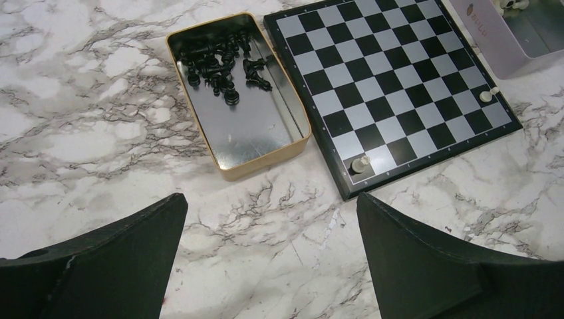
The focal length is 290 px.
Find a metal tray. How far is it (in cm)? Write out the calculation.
Pixel: (255, 132)
Edges: (209, 22), (271, 164)
Span in pixels = sqrt((271 - 209)^2 + (164 - 22)^2) = 155 px
Physical span ≈ 20.3 cm
Depth = focal length * physical span / span in pixels = 290 * 20.3 / 155 = 38.0 cm
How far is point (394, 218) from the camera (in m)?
0.106
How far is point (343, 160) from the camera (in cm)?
35.8
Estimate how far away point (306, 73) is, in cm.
38.9
